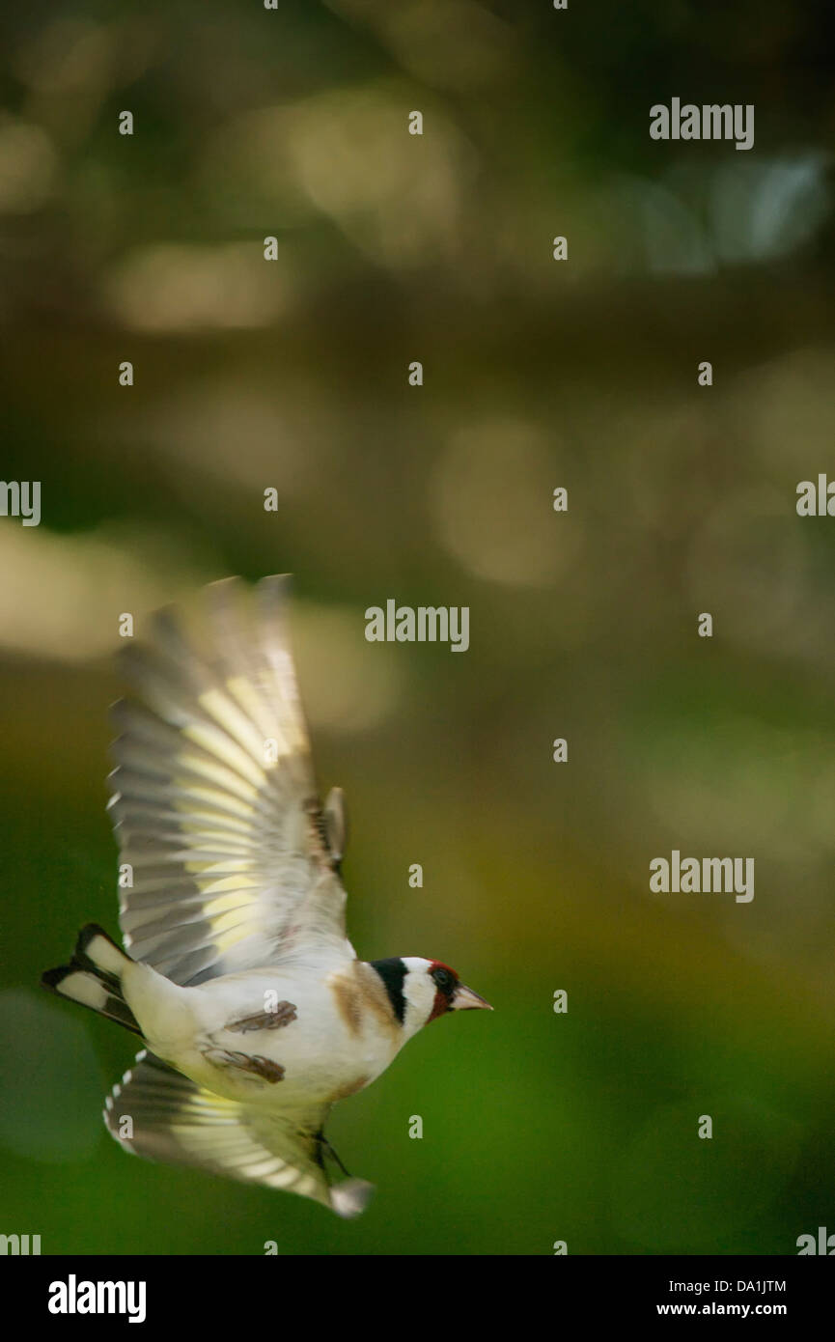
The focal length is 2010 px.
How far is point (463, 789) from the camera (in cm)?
70.9
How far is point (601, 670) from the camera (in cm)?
74.1
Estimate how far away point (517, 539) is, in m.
0.74
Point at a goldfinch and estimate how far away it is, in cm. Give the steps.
Location: (236, 915)
Edge pixels: (208, 588), (273, 1184)
Span in pixels = sqrt((273 - 208)^2 + (1184 - 588)^2) = 600 px
True span ≈ 16.5 cm
Distance = focal length * true span / span in pixels = 2010 * 16.5 / 600 = 55.3 cm
